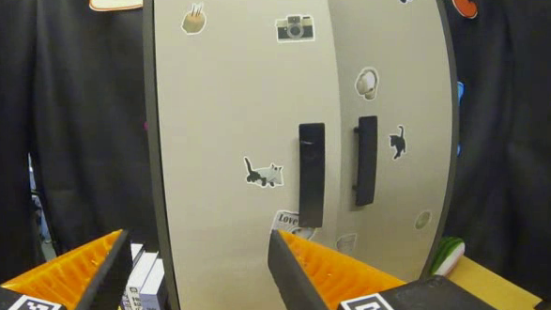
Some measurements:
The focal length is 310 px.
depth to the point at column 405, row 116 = 430 millimeters.
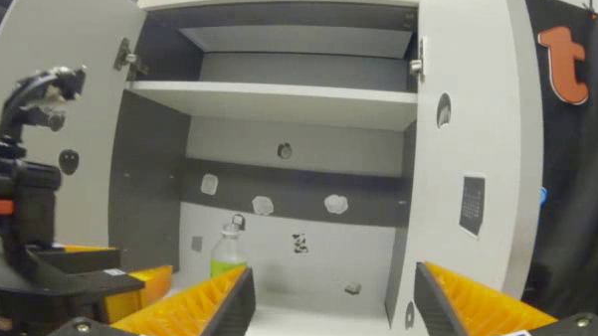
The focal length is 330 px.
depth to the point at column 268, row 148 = 682 millimeters.
